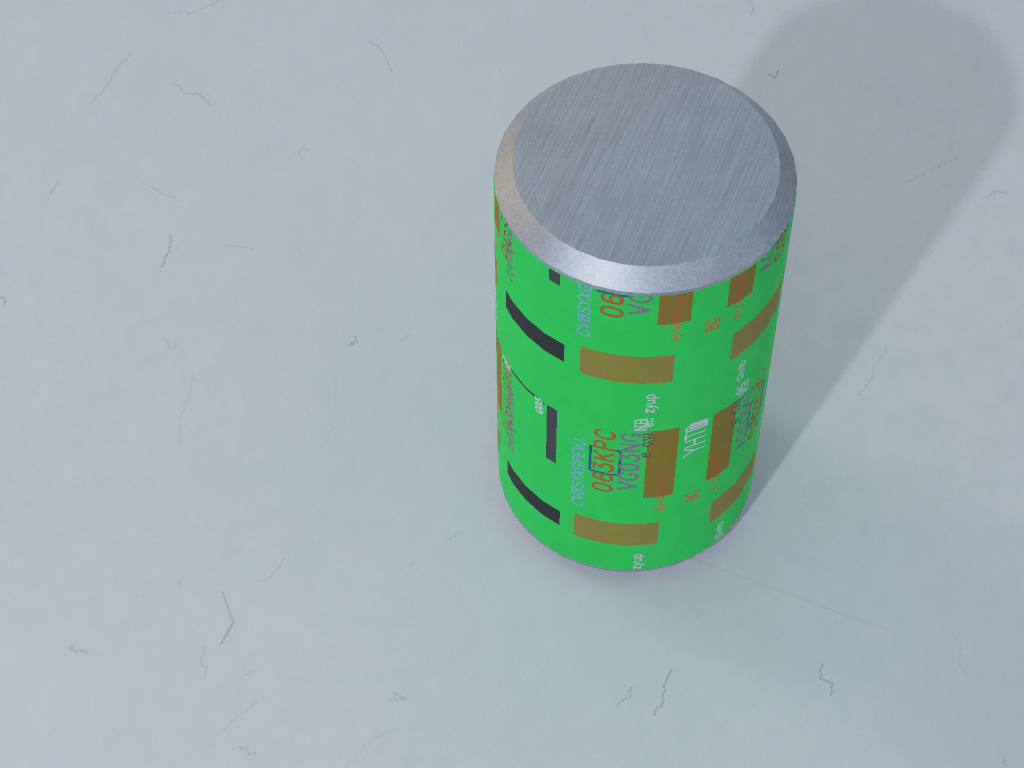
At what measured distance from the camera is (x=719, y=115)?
1.609ft

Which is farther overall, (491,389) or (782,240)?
(491,389)

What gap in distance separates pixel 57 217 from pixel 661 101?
21.4 centimetres

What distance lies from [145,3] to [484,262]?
0.145 metres

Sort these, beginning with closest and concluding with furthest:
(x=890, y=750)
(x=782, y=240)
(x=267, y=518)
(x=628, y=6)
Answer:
(x=782, y=240) < (x=890, y=750) < (x=267, y=518) < (x=628, y=6)

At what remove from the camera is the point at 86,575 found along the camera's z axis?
56.4 centimetres

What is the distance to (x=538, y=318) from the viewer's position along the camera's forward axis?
0.490 meters

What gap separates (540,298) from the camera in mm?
484

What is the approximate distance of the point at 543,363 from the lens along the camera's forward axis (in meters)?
0.502

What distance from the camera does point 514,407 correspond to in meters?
0.530

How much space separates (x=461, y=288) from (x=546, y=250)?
0.147 m

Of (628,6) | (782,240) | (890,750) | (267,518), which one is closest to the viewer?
(782,240)

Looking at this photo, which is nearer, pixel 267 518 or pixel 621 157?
pixel 621 157

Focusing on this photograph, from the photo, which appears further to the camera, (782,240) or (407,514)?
(407,514)

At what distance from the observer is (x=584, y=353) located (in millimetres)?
489

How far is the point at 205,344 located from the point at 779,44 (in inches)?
7.80

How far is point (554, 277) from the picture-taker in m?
0.474

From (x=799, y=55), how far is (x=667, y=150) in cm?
19.7

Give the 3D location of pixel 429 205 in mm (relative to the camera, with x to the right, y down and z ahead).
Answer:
(-23, -51, 635)

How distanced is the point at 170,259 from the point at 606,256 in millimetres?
194

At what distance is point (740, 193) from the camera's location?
47.8cm

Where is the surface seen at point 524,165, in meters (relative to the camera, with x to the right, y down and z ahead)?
(0.003, -0.047, 0.482)

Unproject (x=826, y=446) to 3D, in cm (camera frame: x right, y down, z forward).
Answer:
(8.3, 1.6, 58.7)
